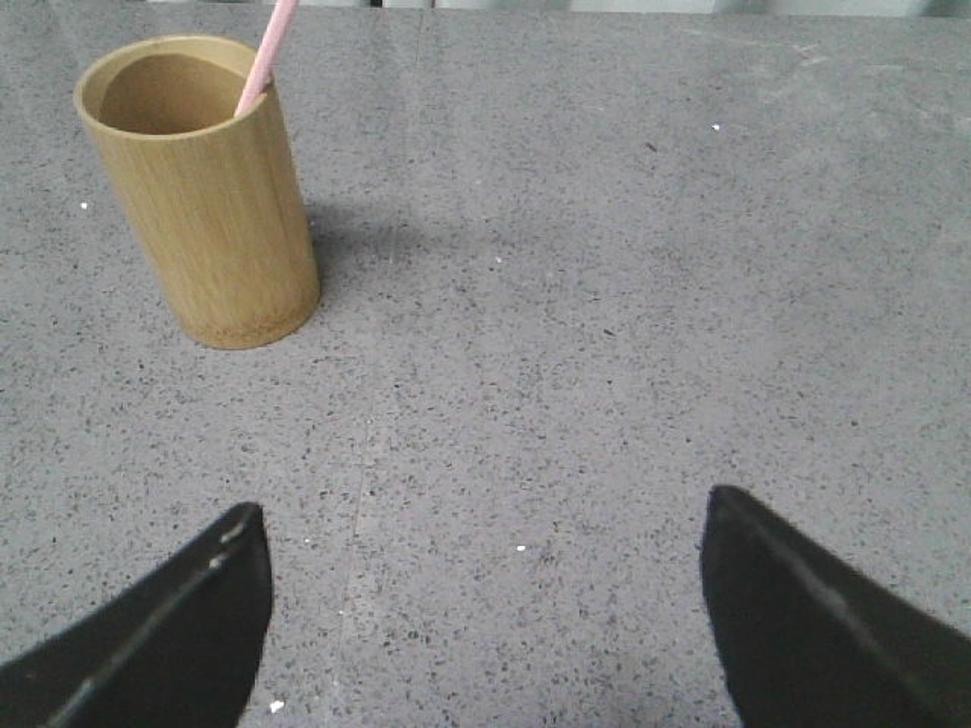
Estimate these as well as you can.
(1) Teleop here, how wide is the bamboo holder so I can set the jaws?
Solution: 76 mm.
(2) What's the distance from my viewpoint to the bamboo holder?
Solution: 304 mm.
